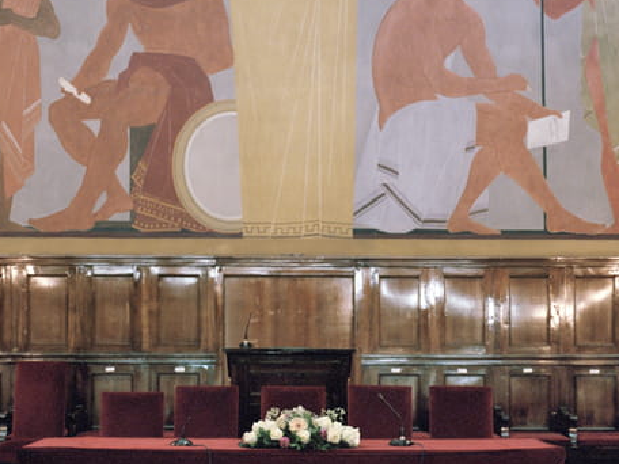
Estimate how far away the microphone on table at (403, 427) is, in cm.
672.3
